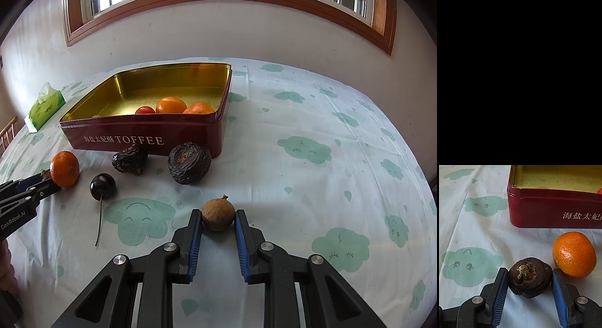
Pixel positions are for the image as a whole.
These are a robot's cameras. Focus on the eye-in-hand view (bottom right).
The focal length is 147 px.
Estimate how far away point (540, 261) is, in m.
0.12
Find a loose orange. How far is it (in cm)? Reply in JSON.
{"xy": [574, 255], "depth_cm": 10.7}
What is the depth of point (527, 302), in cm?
11.6
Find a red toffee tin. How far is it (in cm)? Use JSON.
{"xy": [576, 213], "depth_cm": 15.3}
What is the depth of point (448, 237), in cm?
15.7
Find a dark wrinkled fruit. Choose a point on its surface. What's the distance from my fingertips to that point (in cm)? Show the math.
Where the fingertips would meet: at (529, 272), depth ≈ 13.1 cm
Dark wrinkled fruit: at (529, 280), depth ≈ 10.6 cm
Forward = object depth − fingertip depth = 10.6 − 13.1 = -2.5 cm
Right of the fingertips ≈ 0.0 cm
Down from the fingertips ≈ 0.0 cm
Distance = √(forward² + right² + down²) = √((-2.5)² + 0.0² + 0.0²) = 2.5 cm
